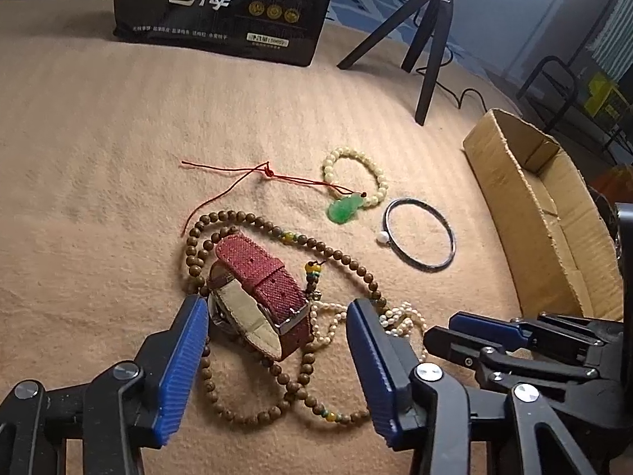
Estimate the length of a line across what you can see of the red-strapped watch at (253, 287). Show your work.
Real span ≈ 6.3 cm
Edges: (220, 241), (298, 349)
Span in pixels = sqrt((298 - 220)^2 + (349 - 241)^2) = 133 px
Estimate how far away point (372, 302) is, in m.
0.221
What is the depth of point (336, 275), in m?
0.227
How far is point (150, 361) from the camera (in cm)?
8.6
